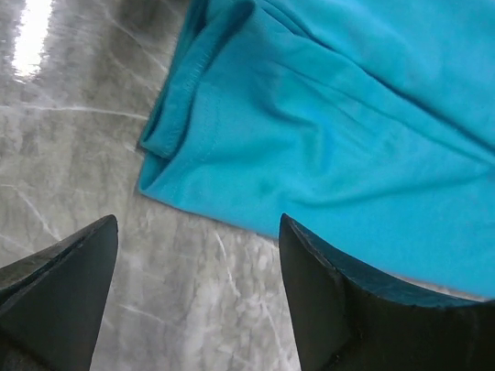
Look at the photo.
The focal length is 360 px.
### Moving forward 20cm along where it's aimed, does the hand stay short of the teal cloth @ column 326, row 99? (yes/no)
no

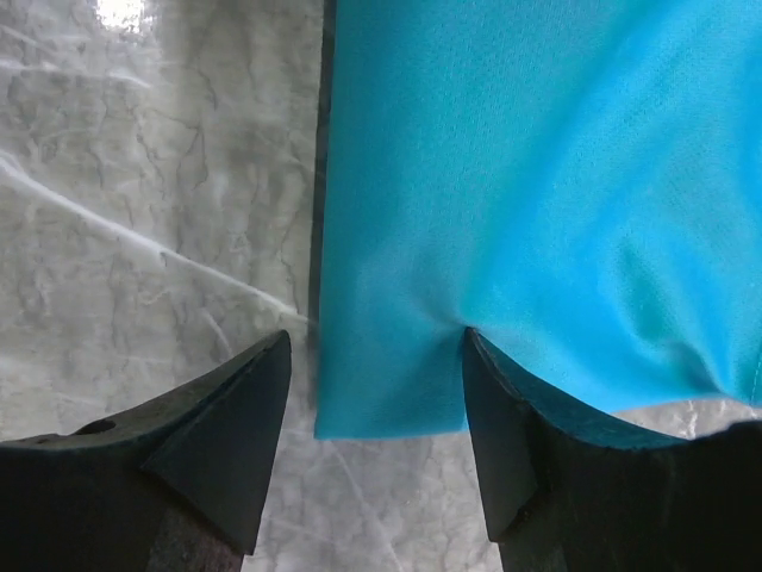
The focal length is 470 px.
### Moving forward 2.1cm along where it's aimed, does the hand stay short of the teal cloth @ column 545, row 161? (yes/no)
yes

